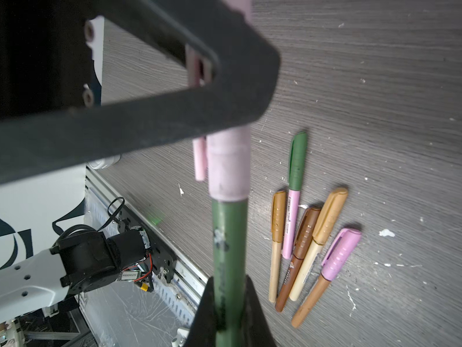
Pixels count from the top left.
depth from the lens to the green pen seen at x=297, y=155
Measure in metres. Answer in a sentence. Along the camera's viewing axis, the green pen seen at x=297, y=155 is 0.205 m out.
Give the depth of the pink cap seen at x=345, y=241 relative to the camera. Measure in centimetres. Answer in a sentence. The distance between the lens and the pink cap seen at x=345, y=241 is 18.8 cm.
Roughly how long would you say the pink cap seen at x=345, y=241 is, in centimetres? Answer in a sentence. From one end to the other, the pink cap seen at x=345, y=241 is roughly 5.7 cm.
